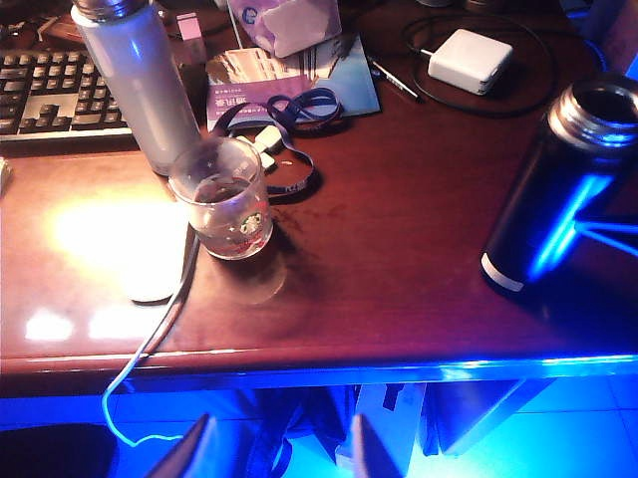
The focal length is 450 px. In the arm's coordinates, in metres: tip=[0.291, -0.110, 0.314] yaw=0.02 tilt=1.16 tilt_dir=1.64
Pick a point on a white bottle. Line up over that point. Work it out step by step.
White bottle: at (138, 84)
Going straight down, the gripper lands: below the picture
Offset right in the picture: about -0.178 m
Offset up in the picture: about 0.329 m
Picture right, in the arm's axes = (cos(yaw), sin(yaw)) = (cos(0.02), sin(0.02)) = (1.000, 0.020)
Picture up, in the arm's axes = (-sin(yaw), cos(yaw)) = (-0.020, 1.000)
Move = offset right * picture right + offset up * picture up = -0.178 * (1.000, 0.020) + 0.329 * (-0.020, 1.000) = (-0.185, 0.325) m
New position = tip + move = (0.291, -0.110) + (-0.185, 0.325) = (0.106, 0.215) m
Length of the move = sqrt((-0.185)^2 + 0.325^2) = 0.374 m
Lined up before moving (within 0.02 m)? 0.374 >= 0.02, so no
